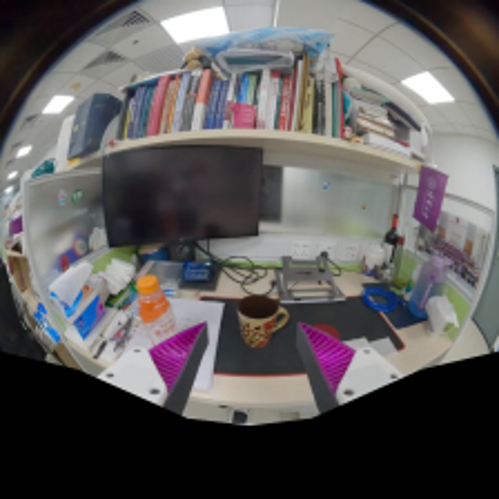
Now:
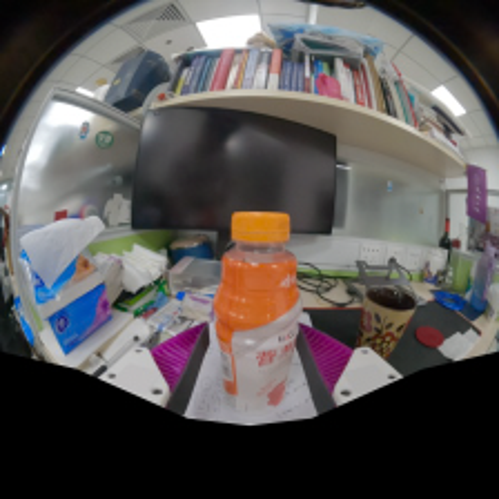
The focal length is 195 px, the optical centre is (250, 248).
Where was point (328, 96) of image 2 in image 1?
[241, 128]
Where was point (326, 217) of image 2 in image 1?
[253, 222]
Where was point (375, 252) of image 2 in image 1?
[306, 247]
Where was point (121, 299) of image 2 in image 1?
[109, 299]
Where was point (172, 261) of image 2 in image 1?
[141, 263]
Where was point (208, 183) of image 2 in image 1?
[155, 210]
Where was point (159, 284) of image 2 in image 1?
[131, 284]
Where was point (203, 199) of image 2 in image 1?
[153, 222]
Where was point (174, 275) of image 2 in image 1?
[140, 277]
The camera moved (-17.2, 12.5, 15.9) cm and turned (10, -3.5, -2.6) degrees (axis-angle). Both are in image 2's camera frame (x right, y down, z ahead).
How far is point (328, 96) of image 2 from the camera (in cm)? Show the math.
Match in image 1: (241, 128)
Lens distortion: too large to triangulate
Depth ≈ 32.4 cm
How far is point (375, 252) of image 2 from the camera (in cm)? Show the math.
Match in image 1: (306, 247)
Lens distortion: too large to triangulate
Depth ≈ 58.6 cm
